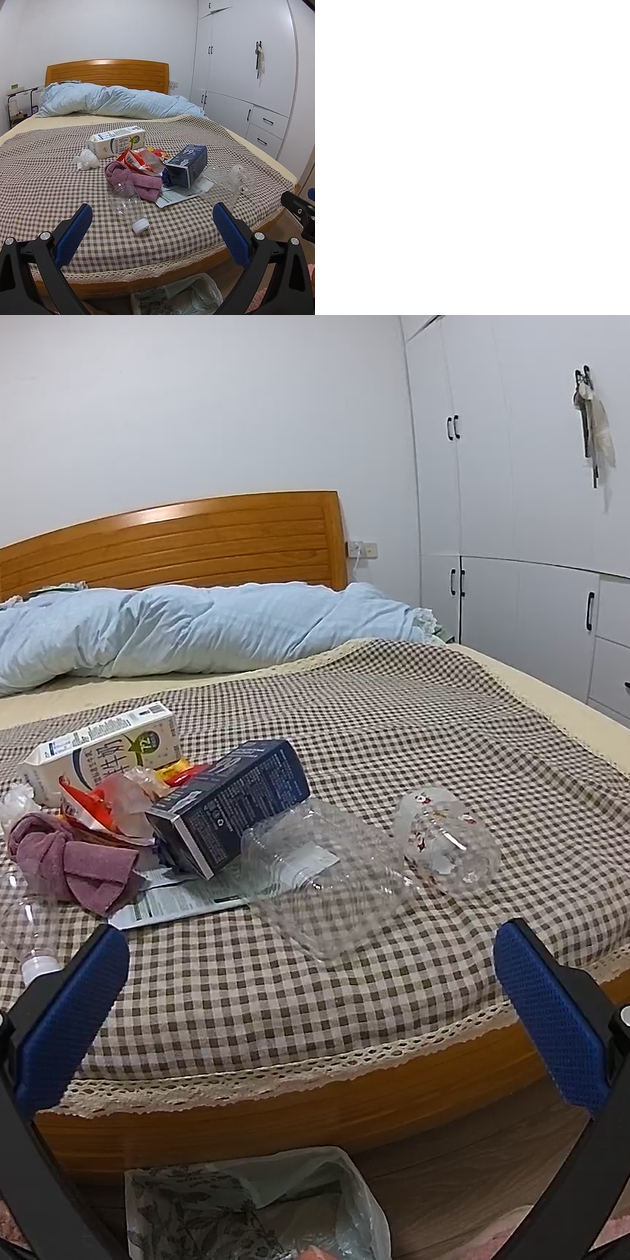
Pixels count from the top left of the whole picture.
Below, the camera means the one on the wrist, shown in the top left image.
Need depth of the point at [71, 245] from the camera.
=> 0.067 m or so.
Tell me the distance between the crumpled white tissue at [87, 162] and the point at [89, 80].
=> ~1.755 m
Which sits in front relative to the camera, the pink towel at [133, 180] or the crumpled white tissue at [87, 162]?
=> Should be the pink towel.
